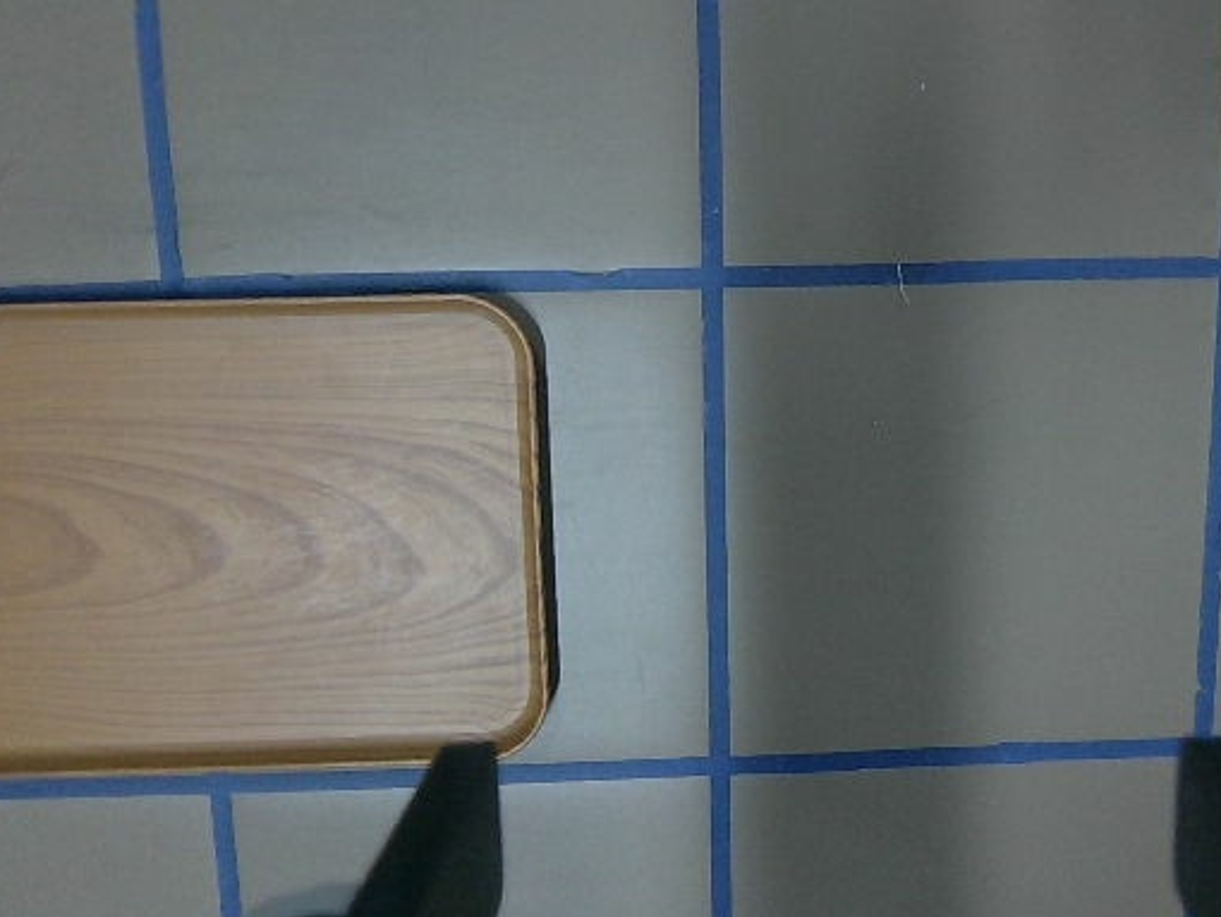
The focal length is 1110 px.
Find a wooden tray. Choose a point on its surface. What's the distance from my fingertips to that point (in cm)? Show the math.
Where the fingertips would meet: pixel (829, 765), depth ≈ 16.0 cm
Wooden tray: pixel (235, 532), depth ≈ 51.6 cm
Ahead = object depth - fingertip depth = 51.6 - 16.0 = 35.6 cm
Right of the fingertips ≈ -25.1 cm
Down from the fingertips ≈ 2.1 cm
Total distance = √(ahead² + right² + down²) = √(35.6² + (-25.1)² + 2.1²) = 43.6 cm
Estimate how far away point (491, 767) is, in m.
0.144
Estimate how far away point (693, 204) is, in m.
0.506
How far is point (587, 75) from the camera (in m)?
0.495
